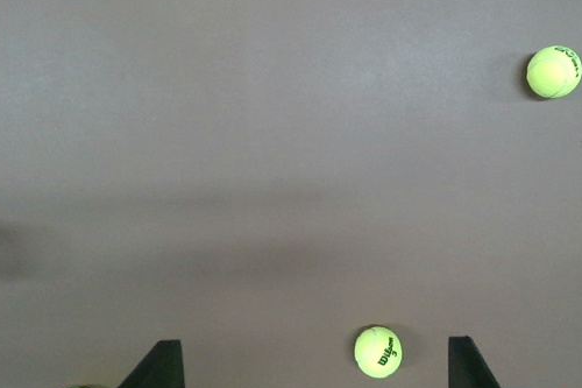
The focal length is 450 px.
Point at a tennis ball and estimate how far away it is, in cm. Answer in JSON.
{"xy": [554, 68], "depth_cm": 56.6}
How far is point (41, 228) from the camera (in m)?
0.657
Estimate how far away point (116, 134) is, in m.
0.637
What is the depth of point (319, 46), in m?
0.620
